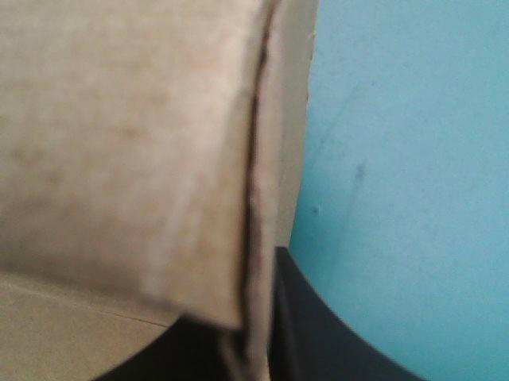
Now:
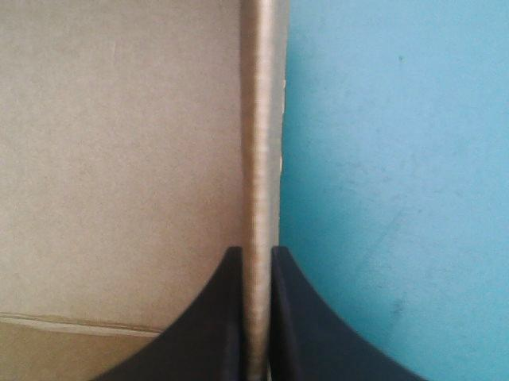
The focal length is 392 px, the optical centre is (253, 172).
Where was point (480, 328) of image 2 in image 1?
[435, 181]
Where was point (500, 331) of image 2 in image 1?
[454, 181]
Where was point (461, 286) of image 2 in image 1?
[415, 146]
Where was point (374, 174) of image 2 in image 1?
[329, 55]
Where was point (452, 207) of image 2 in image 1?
[400, 76]
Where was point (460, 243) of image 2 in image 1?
[410, 107]
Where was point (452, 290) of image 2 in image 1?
[407, 150]
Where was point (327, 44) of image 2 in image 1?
out of view
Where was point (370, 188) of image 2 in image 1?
[327, 68]
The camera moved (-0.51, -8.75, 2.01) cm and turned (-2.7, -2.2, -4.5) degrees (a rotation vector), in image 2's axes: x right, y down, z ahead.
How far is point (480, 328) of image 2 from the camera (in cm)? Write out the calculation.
Match in image 1: (435, 181)
Lens distortion: small
Without the rotation = (435, 181) rotated by (2.7, 2.2, 4.5) degrees = (453, 178)
Disparity in y = 178 - 328 = -150 px
Pixels from centre = 178 - 172 = 6 px
Depth = (focal length * move down - pixels from centre * move ahead) / disparity = (392 * (-8.75) - 6 * 2.01) / (-150) = (-3430 - 12.06) / (-150) = -3442.06 / (-150) = 22.9 cm
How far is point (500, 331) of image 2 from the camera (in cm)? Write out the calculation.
Match in image 1: (454, 181)
Lens distortion: small
Without the rotation = (454, 181) rotated by (2.7, 2.2, 4.5) degrees = (473, 179)
Disparity in y = 179 - 331 = -152 px
Pixels from centre = 179 - 172 = 7 px
Depth = (focal length * move down - pixels from centre * move ahead) / disparity = (392 * (-8.75) - 7 * 2.01) / (-152) = (-3430 - 14.07) / (-152) = -3444.07 / (-152) = 22.7 cm
